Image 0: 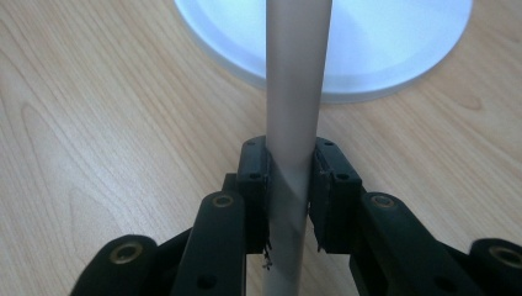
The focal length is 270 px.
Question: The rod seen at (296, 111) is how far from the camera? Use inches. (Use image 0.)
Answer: About 3.0in.

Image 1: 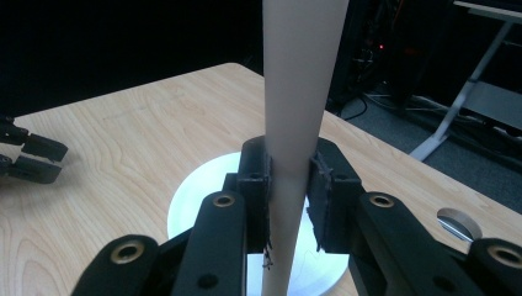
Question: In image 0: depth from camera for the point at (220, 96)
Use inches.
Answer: About 6.3in.

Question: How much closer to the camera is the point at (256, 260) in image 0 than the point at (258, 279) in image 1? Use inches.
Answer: 5.0in.

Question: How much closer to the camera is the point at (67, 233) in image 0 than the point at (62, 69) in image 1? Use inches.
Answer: 38.7in.

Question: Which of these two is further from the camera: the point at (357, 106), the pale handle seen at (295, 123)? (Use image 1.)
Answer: The point at (357, 106).

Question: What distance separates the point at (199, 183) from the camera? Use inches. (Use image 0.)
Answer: About 5.7in.

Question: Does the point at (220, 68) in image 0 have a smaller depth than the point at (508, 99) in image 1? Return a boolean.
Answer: True

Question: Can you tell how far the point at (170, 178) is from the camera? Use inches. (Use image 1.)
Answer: About 13.8in.

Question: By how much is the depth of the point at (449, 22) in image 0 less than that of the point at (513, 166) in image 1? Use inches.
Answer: 48.8in.

